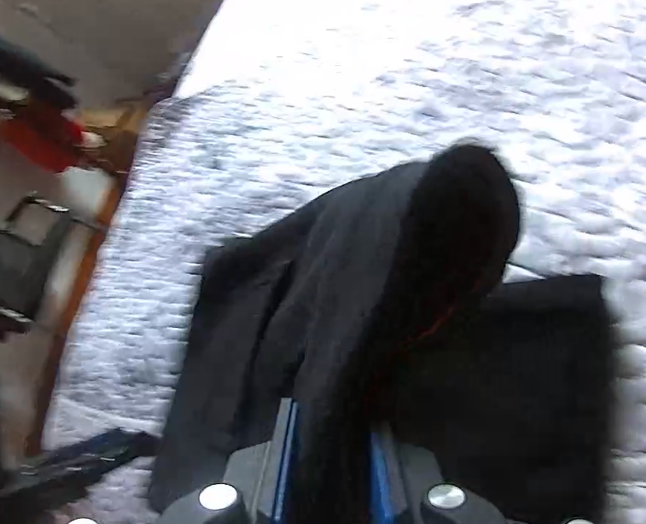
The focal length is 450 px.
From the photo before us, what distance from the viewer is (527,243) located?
258mm

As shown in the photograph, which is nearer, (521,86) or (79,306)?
(521,86)

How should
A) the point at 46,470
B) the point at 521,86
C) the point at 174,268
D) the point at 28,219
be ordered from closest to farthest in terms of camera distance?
the point at 46,470 → the point at 521,86 → the point at 174,268 → the point at 28,219

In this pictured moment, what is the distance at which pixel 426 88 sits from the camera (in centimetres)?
39.3

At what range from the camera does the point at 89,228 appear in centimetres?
222.3

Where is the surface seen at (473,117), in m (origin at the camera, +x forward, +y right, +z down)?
(0.336, 0.121, -0.120)

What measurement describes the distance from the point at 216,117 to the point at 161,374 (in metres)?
0.462

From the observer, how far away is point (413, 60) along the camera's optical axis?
0.433m

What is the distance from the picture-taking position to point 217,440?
0.304 m

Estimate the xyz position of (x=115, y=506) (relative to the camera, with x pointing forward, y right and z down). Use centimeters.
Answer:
(41.5, -24.2, 27.5)

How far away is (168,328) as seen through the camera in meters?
0.491

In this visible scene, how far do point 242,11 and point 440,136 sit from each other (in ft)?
3.123

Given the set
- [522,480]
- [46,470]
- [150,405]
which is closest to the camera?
[522,480]

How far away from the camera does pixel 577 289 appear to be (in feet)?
0.703

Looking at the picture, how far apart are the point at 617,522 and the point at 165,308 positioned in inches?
19.61

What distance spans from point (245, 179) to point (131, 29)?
2322mm

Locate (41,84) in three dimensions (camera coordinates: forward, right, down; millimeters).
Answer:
(1683, -1318, -871)

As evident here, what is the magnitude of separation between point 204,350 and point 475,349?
224mm

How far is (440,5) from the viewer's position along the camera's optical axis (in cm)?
46.9

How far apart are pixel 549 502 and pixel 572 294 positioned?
111 mm

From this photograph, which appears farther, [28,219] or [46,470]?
[28,219]

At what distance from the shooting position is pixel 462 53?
0.383m

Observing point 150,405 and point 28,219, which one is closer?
point 150,405
